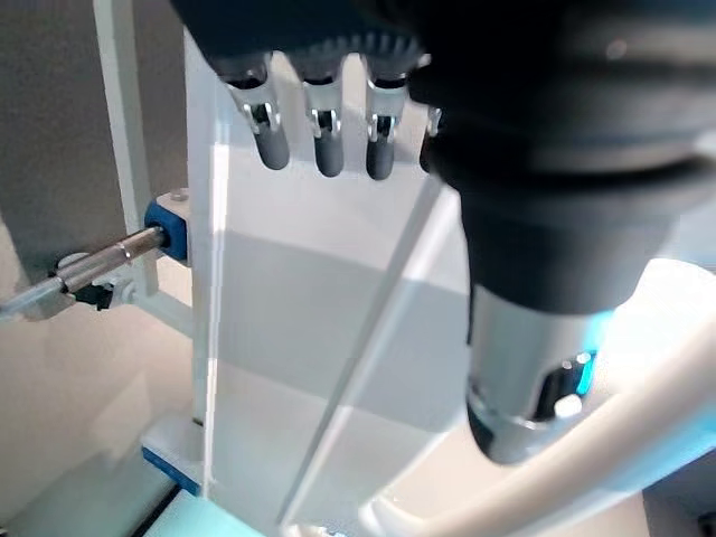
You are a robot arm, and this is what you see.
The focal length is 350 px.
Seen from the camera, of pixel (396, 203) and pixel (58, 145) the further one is pixel (58, 145).
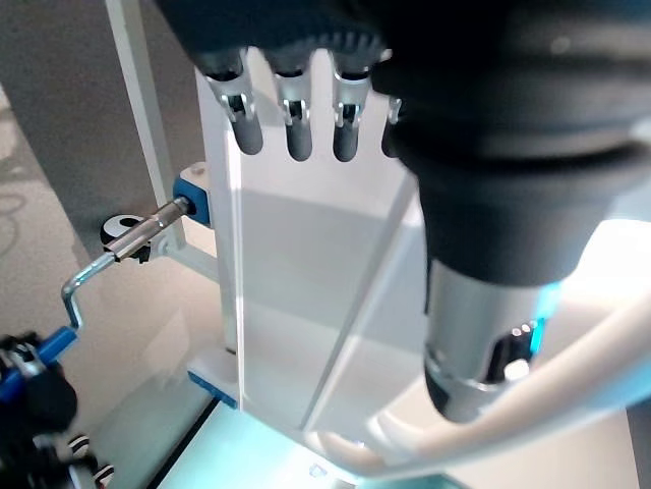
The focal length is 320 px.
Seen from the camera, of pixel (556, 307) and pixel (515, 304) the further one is pixel (556, 307).
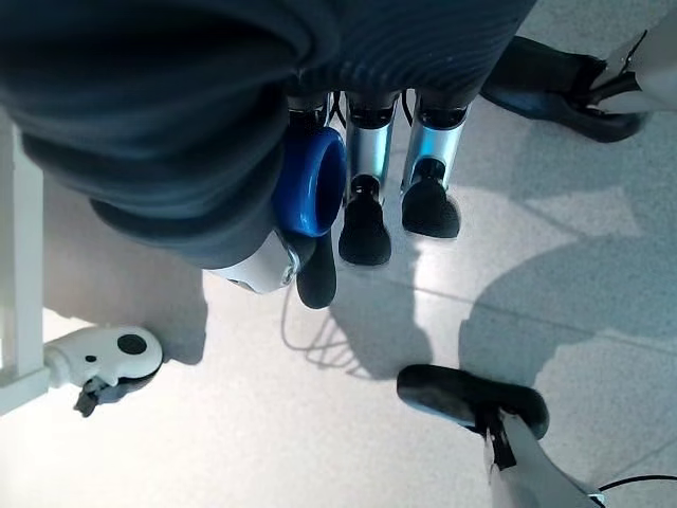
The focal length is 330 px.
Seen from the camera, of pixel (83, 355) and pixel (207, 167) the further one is pixel (83, 355).
